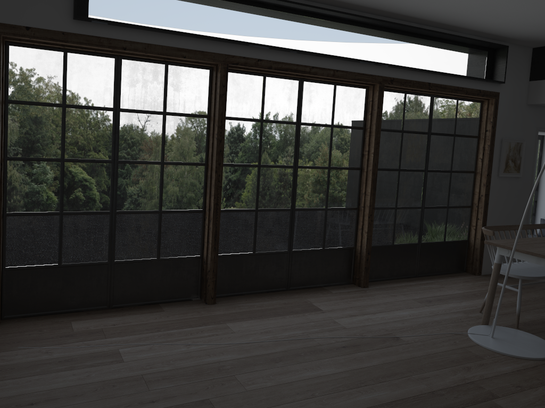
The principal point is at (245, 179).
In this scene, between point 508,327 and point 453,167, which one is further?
point 453,167

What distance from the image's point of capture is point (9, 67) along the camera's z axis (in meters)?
3.54

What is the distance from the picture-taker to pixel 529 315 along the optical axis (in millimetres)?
4450

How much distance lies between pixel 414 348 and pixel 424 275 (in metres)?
2.22

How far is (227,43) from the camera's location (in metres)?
4.11

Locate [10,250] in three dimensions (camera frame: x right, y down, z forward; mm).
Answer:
(-1831, 560, 3667)

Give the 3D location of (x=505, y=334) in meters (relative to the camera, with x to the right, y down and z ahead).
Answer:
(2.17, 1.30, 3.92)

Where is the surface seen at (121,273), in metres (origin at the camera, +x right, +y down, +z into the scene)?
(-1.07, 0.82, 4.05)

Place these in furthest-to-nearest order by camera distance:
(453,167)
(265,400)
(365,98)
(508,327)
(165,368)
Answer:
(453,167)
(365,98)
(508,327)
(165,368)
(265,400)

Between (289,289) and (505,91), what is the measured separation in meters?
3.60

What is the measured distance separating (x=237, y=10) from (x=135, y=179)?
177 centimetres

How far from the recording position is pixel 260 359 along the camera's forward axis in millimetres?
3261

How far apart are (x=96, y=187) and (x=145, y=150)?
1.67 feet

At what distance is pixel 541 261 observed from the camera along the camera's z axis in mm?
3726

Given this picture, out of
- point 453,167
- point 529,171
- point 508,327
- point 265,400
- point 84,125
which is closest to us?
point 265,400

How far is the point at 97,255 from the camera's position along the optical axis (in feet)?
13.0

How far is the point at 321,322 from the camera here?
4005mm

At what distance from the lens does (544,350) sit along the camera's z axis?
11.9ft

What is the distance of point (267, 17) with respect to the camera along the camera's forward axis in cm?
439

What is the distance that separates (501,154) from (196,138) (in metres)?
3.88

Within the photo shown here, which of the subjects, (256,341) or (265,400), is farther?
(256,341)

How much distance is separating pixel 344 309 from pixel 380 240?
1.22m

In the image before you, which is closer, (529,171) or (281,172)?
(281,172)
